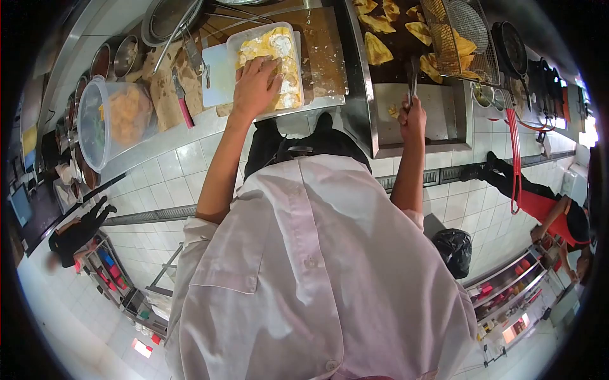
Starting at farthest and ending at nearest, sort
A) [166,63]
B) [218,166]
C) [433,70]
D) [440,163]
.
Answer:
[440,163]
[433,70]
[166,63]
[218,166]

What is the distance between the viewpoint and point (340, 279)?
0.177 m

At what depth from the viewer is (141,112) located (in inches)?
17.15

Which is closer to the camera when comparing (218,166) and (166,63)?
(218,166)

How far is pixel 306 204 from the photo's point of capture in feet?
0.810

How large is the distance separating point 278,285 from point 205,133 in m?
0.532

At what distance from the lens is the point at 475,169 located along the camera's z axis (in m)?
1.323

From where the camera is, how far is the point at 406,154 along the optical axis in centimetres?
42.0

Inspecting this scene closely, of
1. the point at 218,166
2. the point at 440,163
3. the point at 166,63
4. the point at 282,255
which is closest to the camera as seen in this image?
the point at 282,255

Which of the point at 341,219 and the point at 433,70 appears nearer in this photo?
the point at 341,219

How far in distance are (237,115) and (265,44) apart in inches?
8.85

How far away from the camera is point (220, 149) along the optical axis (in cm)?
35.9

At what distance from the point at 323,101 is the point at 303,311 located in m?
0.476

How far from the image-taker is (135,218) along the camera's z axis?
1752 mm

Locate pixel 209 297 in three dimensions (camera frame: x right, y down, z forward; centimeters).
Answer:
(-11.1, 12.5, 18.1)

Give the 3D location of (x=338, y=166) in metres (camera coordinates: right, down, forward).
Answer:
(0.051, -0.036, 0.295)

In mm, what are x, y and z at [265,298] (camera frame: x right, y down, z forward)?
(-39, 108, 169)

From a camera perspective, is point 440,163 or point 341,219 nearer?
point 341,219

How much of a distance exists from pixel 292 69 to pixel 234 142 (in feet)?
0.753

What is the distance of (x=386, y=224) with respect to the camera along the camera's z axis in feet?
0.719

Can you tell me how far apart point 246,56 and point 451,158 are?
166.5cm

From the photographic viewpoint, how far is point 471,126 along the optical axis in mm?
457

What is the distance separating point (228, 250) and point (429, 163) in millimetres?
1567
